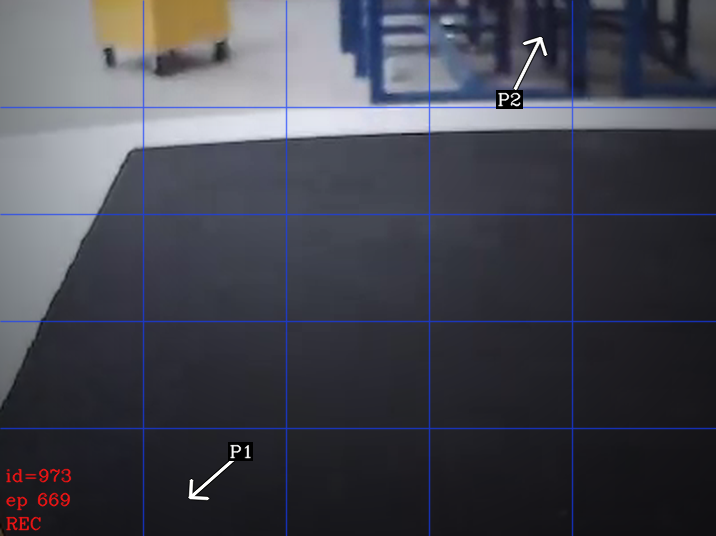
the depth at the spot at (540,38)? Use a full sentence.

Measured from the camera, the spot at (540,38) is 489.0 cm away.

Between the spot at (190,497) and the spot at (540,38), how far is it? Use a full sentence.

A string stretched from the spot at (540,38) to the spot at (190,497) would measure 475.0 cm.

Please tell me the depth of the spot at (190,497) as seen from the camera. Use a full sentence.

Along the camera's viewing axis, the spot at (190,497) is 43.8 cm out.

